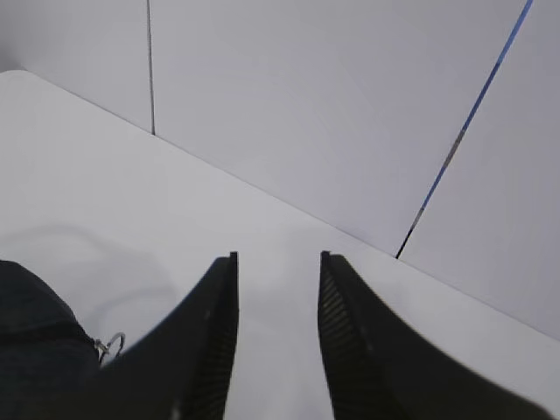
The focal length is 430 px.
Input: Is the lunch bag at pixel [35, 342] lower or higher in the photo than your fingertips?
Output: Lower
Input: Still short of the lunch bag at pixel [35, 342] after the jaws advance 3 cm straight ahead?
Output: Yes
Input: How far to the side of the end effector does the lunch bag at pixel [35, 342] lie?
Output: 4.9 in left
